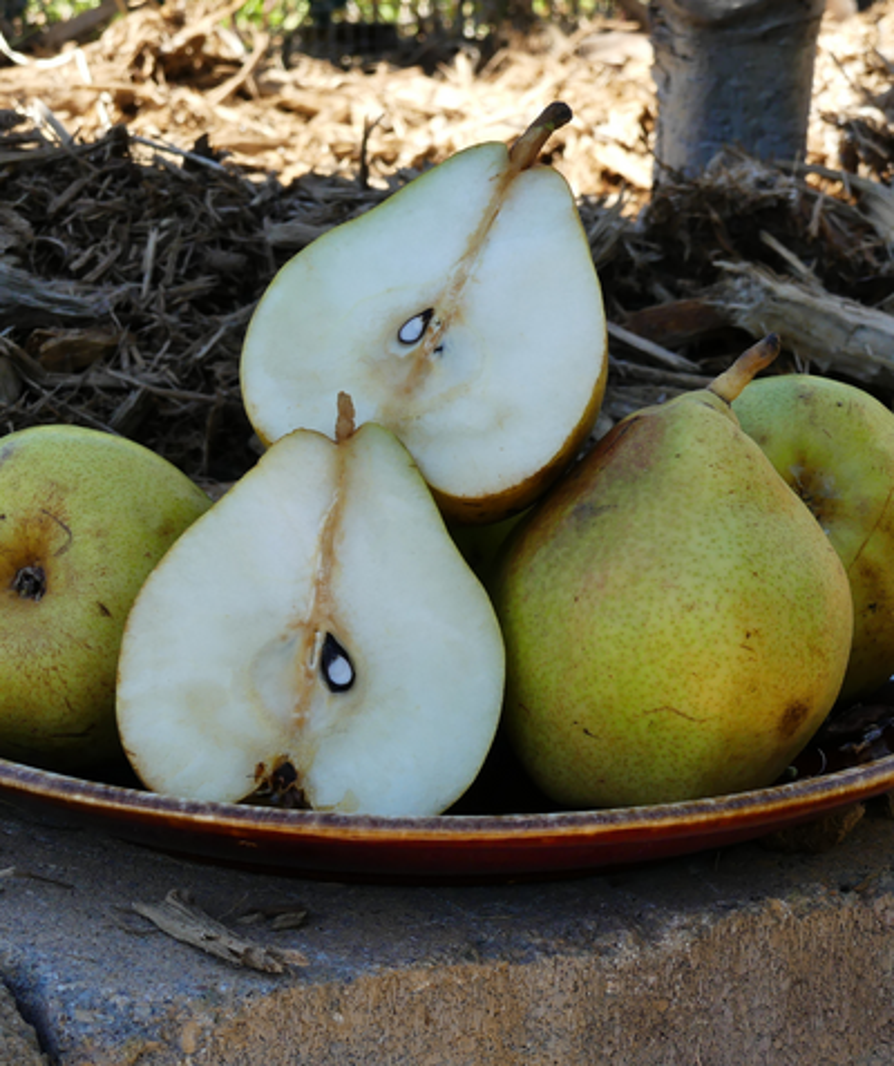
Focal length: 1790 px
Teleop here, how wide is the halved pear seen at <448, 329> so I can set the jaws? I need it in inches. 3.0in
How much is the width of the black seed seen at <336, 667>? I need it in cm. 0.6cm
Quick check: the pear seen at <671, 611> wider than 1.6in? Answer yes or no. yes
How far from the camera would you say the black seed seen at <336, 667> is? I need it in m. 0.345m
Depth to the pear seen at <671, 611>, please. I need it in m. 0.333m
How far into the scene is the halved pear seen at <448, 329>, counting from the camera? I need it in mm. 362mm
